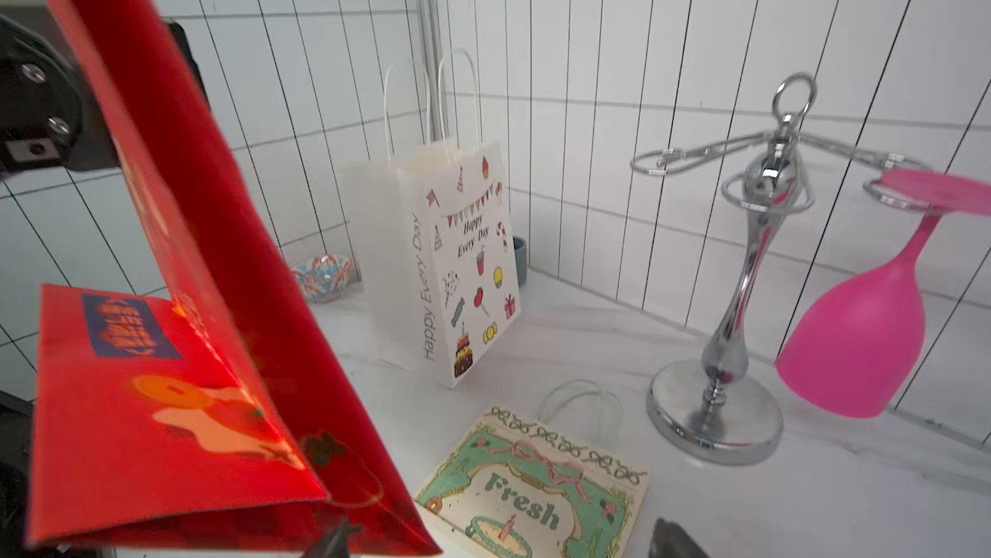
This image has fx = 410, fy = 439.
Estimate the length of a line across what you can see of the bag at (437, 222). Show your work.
Actual size ≈ 22.4 cm
Edge pixels: (353, 241), (508, 206)
Size in pixels = √((508 − 353)² + (241 − 206)²) = 159 px
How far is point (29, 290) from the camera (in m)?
0.557
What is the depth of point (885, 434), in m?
0.470
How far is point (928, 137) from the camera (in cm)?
40.9
